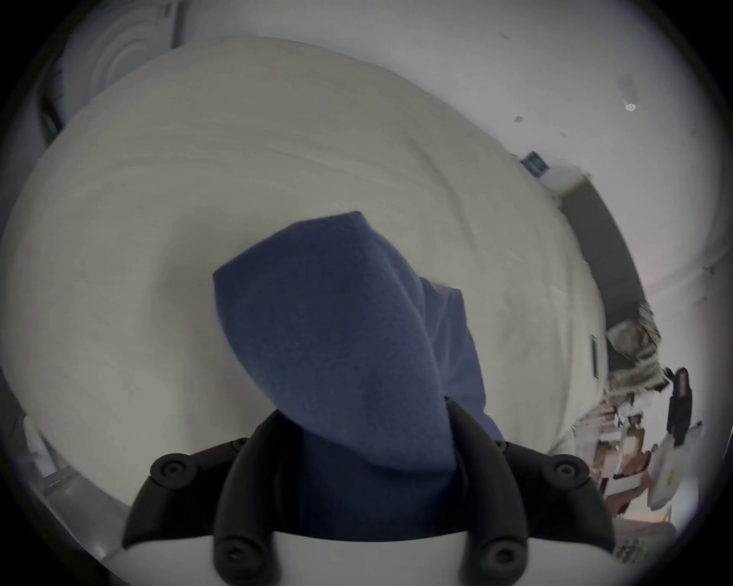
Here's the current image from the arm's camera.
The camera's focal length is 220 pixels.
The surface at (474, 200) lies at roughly 33.5 centimeters from the camera.
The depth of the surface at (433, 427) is 6.7 centimeters.
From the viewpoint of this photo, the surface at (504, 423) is 21.5 centimeters away.
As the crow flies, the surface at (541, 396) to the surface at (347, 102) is 62.4 centimeters.
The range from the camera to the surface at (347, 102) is 29.4 centimeters.
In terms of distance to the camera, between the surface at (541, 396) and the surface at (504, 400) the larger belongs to the surface at (541, 396).
